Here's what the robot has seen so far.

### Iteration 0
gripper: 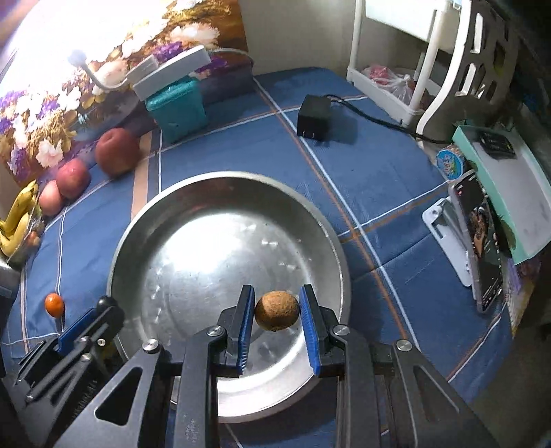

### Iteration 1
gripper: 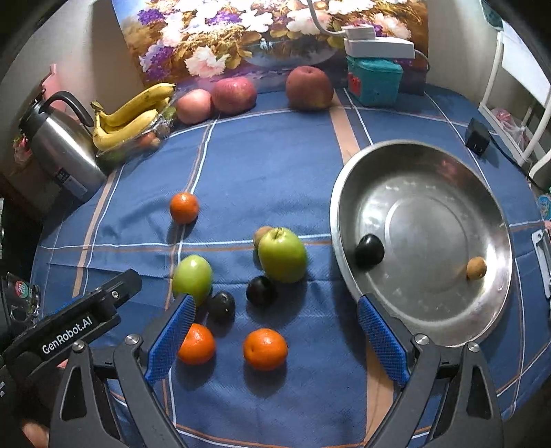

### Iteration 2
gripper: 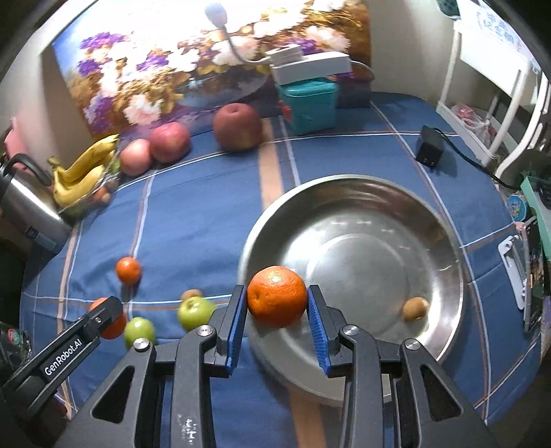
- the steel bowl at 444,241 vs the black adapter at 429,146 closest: the steel bowl
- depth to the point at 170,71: 24.8 cm
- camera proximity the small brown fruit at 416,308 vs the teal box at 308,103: the small brown fruit
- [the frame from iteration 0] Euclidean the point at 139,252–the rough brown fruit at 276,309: 17.8 cm
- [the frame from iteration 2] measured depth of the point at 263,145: 30.7 cm
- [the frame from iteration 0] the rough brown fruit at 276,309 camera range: 10.3 cm
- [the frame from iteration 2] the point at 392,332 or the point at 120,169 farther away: the point at 120,169
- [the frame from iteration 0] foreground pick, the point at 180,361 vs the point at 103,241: the point at 180,361
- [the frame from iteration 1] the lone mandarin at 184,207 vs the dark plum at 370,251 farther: the lone mandarin
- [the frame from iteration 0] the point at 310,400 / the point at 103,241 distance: 30.9 cm
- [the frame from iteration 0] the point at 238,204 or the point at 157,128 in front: the point at 238,204
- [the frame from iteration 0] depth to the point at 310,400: 14.8 cm
